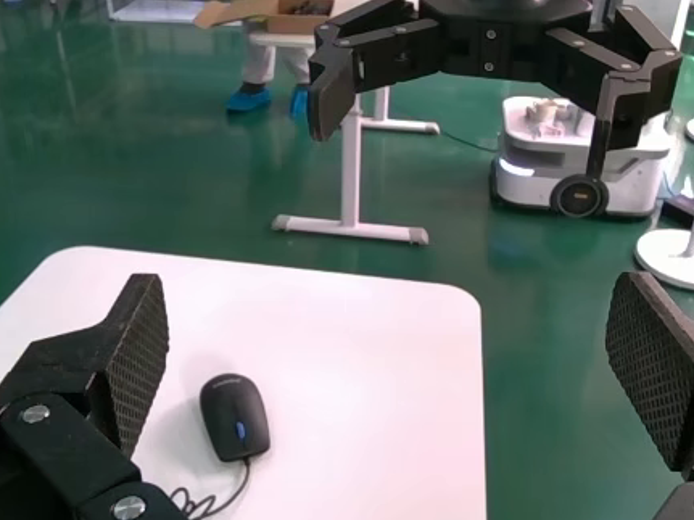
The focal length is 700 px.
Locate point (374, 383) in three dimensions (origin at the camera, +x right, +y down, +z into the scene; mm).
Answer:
(30, 136, 772)

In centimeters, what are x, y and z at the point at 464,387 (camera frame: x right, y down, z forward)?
(12.9, 14.0, 77.6)

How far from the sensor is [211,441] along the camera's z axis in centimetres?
69.4

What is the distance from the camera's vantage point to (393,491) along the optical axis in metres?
0.660

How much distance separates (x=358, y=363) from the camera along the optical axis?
2.624 feet

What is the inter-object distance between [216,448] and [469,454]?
24.8 cm

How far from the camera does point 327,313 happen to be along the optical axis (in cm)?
87.3

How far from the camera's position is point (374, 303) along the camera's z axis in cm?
89.4

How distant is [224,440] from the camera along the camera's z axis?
671 millimetres

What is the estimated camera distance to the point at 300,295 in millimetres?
904

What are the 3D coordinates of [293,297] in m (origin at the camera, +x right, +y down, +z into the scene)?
(-0.069, 0.048, 0.904)

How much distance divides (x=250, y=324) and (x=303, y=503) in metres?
0.261

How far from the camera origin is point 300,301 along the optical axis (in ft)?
2.936

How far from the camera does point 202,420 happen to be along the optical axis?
2.365 ft
